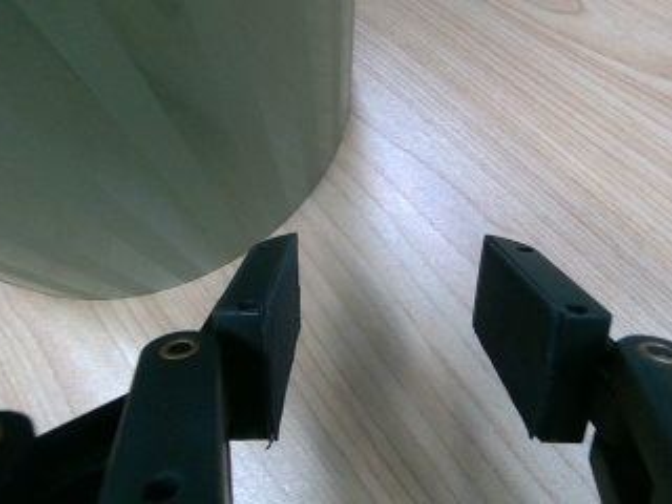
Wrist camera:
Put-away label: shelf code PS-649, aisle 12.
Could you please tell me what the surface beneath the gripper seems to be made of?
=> It seems to be made of light wood or a wood-effect laminate.
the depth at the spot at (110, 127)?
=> Approx. 8.6 cm
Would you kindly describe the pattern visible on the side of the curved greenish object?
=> Faint lighter and darker stripes
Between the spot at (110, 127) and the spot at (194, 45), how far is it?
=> Approx. 2.2 cm
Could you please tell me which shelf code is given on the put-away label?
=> PS-649
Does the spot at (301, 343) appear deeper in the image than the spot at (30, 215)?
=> Yes
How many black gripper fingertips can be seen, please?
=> Two
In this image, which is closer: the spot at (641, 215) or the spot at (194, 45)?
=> The spot at (194, 45)
